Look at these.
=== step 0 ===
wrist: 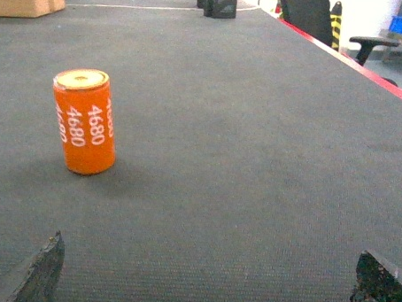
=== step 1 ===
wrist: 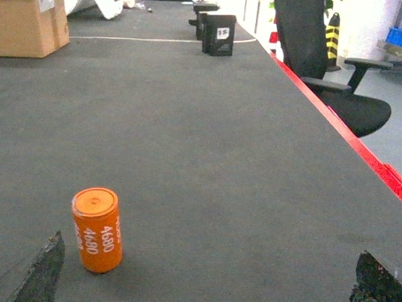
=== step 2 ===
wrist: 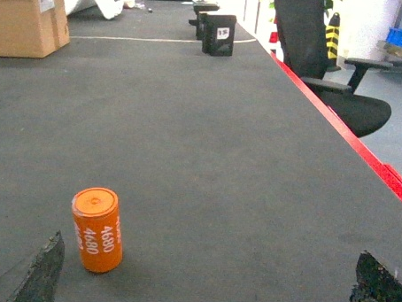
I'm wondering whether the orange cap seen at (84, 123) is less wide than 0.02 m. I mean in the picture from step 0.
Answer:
No.
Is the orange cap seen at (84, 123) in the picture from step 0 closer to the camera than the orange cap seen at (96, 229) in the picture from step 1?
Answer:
Yes.
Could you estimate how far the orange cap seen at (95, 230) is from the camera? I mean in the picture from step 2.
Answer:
Roughly 0.342 m.
